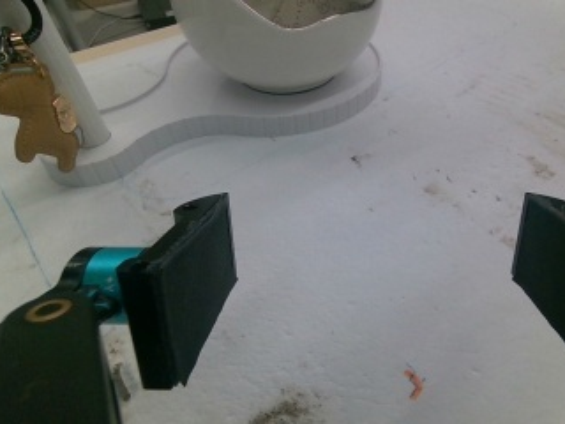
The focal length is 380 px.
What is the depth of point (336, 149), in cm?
25.0
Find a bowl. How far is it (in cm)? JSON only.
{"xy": [274, 45], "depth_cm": 21.7}
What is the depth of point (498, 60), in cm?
34.1
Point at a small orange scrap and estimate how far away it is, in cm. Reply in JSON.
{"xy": [415, 382], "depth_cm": 14.9}
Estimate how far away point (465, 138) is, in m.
0.261
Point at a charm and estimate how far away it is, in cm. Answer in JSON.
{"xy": [34, 115], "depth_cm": 17.9}
